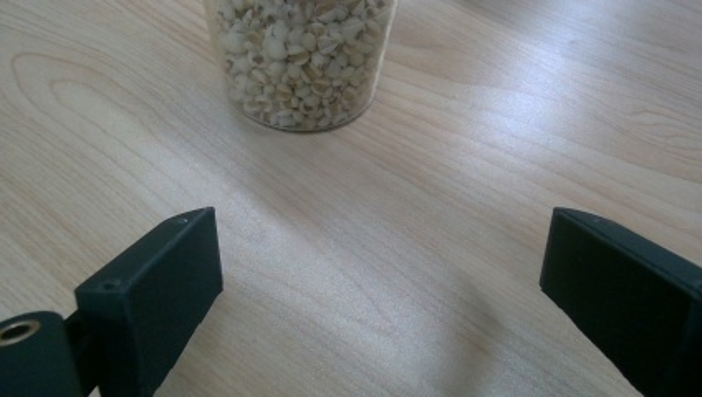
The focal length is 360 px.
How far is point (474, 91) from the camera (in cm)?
16.8
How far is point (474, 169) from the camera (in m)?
0.14
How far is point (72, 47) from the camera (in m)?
0.15
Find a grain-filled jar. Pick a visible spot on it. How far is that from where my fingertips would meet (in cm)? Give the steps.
Where the fingertips would meet: pixel (378, 226), depth: about 11.2 cm
Grain-filled jar: pixel (300, 47), depth: about 11.1 cm
Ahead = object depth - fingertip depth = 11.1 - 11.2 = -0.1 cm
Right of the fingertips: about -2.4 cm
Down from the fingertips: about -5.6 cm
Straight-line distance = sqrt(ahead^2 + right^2 + down^2) = sqrt((-0.1)^2 + (-2.4)^2 + (-5.6)^2) = 6.1 cm
